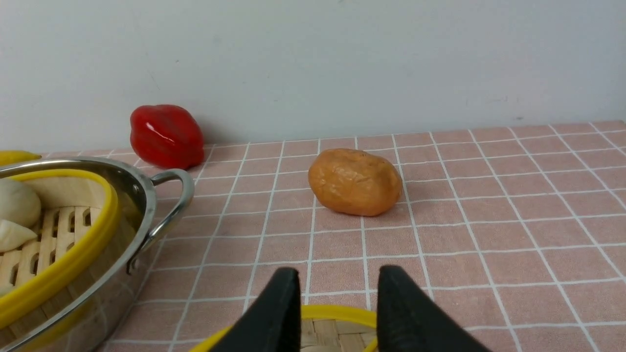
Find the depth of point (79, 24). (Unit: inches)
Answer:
19.7
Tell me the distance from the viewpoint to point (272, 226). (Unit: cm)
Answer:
41.0
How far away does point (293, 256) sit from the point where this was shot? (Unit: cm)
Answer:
36.9
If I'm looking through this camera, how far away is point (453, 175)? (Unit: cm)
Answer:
43.8
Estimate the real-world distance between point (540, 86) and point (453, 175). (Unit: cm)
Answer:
16.2
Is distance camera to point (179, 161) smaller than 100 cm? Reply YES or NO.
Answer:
YES.
